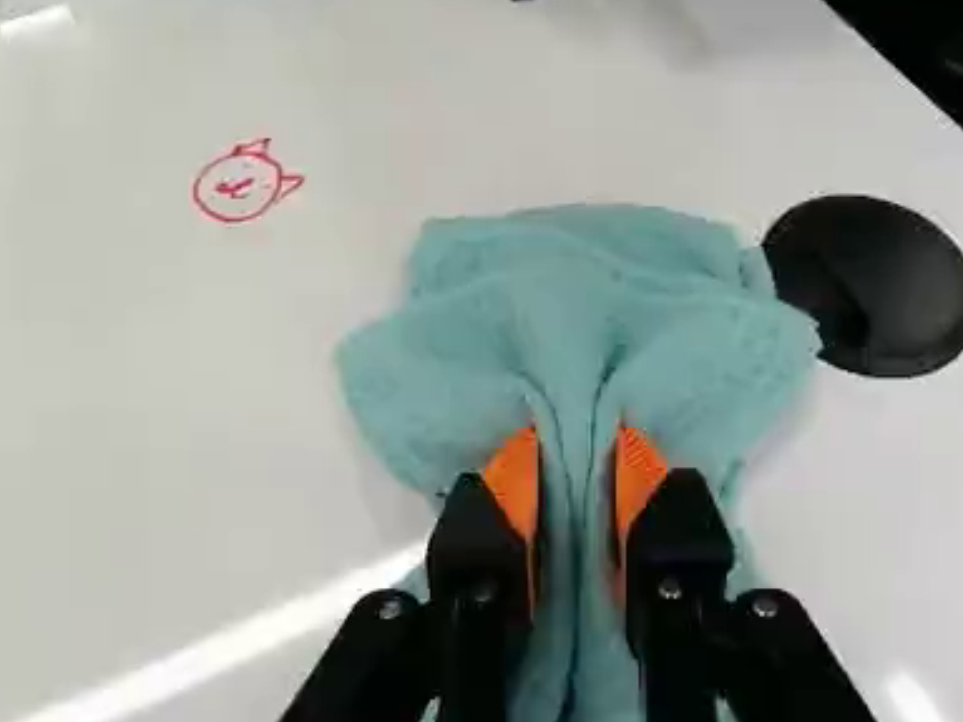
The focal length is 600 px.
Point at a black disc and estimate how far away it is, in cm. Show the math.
Location: (873, 285)
Edges: (819, 196), (936, 372)
Size in the image = sqrt((936 - 819)^2 + (372 - 196)^2) = 211 px
True size ≈ 9.0 cm
Depth = focal length * true size / size in the image = 600 * 9.0 / 211 = 25.6 cm
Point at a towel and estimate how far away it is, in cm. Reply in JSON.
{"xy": [609, 315], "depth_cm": 22.1}
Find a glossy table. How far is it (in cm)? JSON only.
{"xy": [46, 431], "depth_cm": 22.4}
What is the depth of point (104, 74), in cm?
31.3
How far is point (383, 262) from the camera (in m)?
0.257
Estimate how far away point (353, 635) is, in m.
0.118
